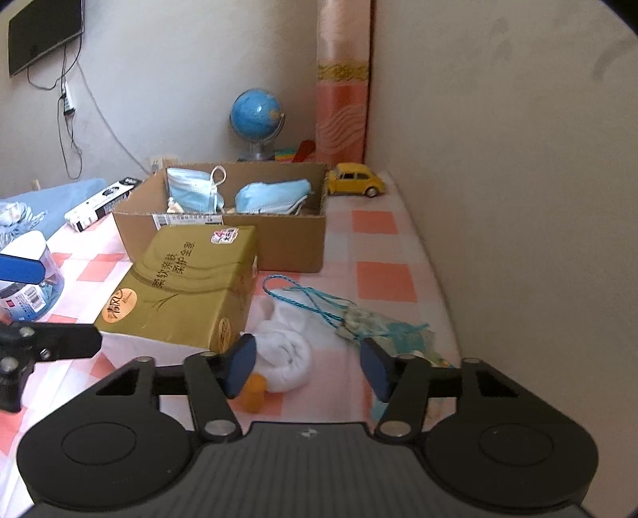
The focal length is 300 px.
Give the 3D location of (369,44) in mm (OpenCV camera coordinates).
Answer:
(164, -632, 626)

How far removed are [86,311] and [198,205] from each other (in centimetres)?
18.7

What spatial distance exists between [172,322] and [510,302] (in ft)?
0.706

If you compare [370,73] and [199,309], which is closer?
[199,309]

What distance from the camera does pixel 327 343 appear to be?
0.226 m

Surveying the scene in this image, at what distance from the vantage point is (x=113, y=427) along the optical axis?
4.7cm

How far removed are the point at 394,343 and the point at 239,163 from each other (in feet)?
0.943

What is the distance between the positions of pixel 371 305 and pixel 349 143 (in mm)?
696

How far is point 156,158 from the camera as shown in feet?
4.093

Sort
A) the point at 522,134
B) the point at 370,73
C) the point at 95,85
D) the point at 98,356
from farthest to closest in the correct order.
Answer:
the point at 95,85
the point at 370,73
the point at 98,356
the point at 522,134

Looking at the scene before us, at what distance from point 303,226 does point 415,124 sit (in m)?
0.251

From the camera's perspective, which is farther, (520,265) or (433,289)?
(433,289)

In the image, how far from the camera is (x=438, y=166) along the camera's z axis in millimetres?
293

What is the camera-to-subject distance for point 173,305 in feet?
0.576

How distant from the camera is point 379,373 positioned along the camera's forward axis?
10.1cm

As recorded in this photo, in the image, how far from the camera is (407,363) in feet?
0.305

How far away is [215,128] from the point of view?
1.166 m

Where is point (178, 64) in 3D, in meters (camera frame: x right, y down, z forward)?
(-0.570, -0.907, 0.958)

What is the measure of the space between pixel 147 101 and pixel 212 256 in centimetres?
133.7

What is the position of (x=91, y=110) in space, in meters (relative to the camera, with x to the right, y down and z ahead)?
(-1.122, -0.833, 1.036)

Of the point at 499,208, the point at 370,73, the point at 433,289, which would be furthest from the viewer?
the point at 370,73

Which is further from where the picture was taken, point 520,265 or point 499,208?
point 499,208

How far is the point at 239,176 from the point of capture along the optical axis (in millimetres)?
363
